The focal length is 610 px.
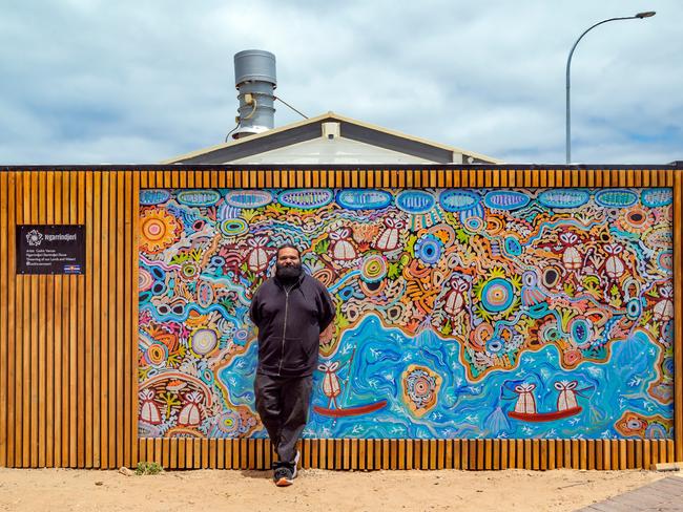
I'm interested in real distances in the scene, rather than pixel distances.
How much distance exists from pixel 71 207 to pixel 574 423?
454cm

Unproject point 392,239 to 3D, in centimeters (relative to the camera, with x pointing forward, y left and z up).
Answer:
(504, -42, 14)

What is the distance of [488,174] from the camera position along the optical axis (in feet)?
16.4

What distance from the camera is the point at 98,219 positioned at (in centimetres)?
507

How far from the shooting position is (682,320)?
16.4 feet

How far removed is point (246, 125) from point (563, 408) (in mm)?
12726

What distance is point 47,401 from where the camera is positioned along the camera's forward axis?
5039 millimetres

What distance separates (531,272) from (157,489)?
341 centimetres

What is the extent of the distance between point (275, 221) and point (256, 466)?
2.02 meters

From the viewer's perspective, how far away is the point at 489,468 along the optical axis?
4973 mm

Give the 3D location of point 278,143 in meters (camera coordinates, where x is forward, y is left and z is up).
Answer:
(12.02, 1.24, 2.24)

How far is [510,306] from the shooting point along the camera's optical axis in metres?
5.04

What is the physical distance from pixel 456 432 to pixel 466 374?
49 centimetres

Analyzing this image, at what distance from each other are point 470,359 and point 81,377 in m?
3.23

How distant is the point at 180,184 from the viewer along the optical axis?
5035 mm

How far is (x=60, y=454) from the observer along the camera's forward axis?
5031 millimetres

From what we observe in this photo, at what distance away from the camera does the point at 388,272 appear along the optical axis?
5039mm

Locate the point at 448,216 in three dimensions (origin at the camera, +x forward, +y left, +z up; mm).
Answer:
(5039, -885, 327)
